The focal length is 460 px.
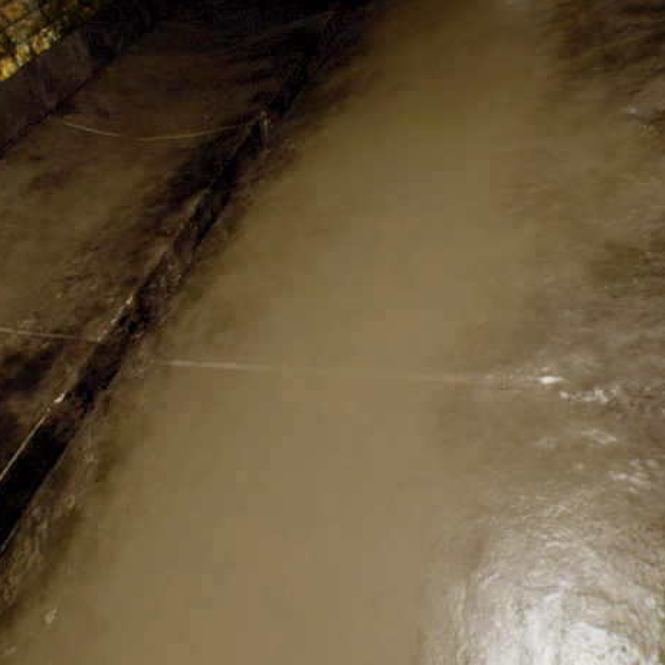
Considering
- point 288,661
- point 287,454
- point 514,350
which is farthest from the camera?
point 287,454

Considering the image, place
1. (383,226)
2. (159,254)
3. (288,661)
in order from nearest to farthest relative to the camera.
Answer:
(288,661) < (383,226) < (159,254)

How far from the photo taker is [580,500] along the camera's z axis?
2.56ft

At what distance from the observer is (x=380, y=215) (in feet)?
4.82

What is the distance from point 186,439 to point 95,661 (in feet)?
1.53

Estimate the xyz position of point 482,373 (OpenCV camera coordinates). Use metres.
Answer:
(0.32, 0.08, 0.99)

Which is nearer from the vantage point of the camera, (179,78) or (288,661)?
(288,661)

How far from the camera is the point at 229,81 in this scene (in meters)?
2.60

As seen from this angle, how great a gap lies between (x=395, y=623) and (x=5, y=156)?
2755 mm

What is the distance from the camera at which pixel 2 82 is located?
97.4 inches

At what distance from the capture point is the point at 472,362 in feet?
3.32

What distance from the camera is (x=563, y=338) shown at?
96 cm

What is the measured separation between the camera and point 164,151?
2.27m

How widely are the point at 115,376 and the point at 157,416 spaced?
1.04 feet

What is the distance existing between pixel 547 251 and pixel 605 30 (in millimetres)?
1094

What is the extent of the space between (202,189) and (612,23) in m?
1.66

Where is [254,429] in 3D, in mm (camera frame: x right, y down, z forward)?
(-194, 234, 1156)

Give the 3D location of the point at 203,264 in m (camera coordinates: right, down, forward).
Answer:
(-0.50, -0.27, 1.75)

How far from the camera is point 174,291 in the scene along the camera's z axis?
5.63 feet

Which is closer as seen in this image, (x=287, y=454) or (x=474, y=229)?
(x=287, y=454)

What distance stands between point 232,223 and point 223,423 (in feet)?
3.10

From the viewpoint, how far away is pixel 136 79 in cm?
276
